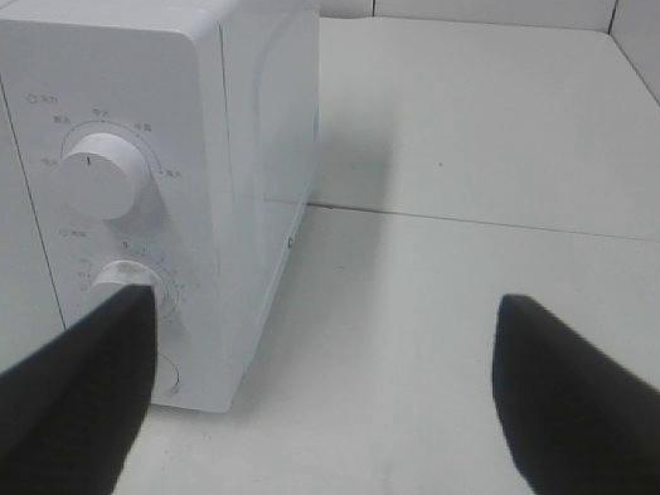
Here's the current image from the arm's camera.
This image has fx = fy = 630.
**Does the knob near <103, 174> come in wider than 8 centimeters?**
no

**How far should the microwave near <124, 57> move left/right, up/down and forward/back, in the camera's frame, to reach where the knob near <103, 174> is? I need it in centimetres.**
left by 1.4, then down by 4.9, then forward by 1.4

